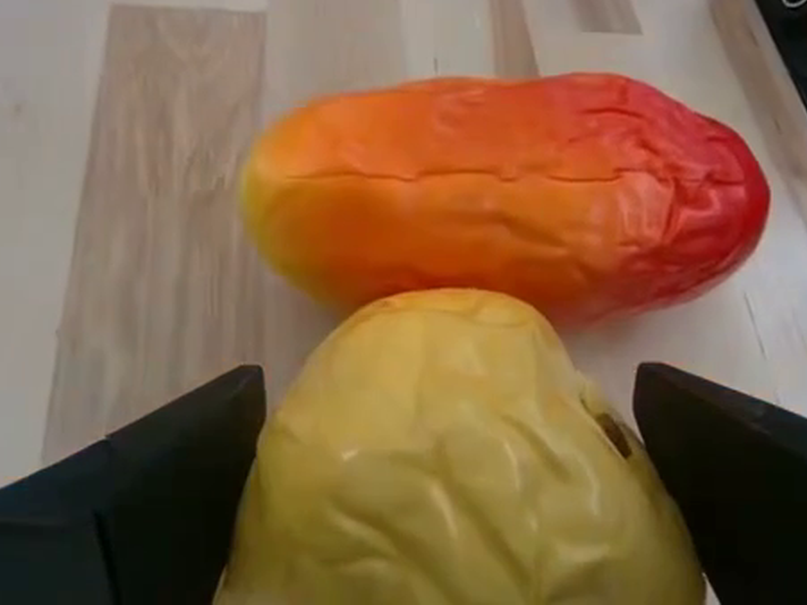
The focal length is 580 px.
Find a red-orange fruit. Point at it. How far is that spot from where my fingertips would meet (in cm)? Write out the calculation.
Where the fingertips would meet: pixel (458, 390), depth ≈ 11.0 cm
Red-orange fruit: pixel (518, 187), depth ≈ 10.0 cm
Ahead = object depth - fingertip depth = 10.0 - 11.0 = -1.0 cm
Right of the fingertips ≈ 0.9 cm
Down from the fingertips ≈ -3.7 cm
Distance = sqrt(ahead^2 + right^2 + down^2) = sqrt((-1.0)^2 + 0.9^2 + (-3.7)^2) = 3.9 cm
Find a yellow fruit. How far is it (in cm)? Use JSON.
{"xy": [453, 444], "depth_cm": 7.4}
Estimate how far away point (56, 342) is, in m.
0.123
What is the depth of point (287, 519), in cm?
7.4
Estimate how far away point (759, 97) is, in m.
0.182
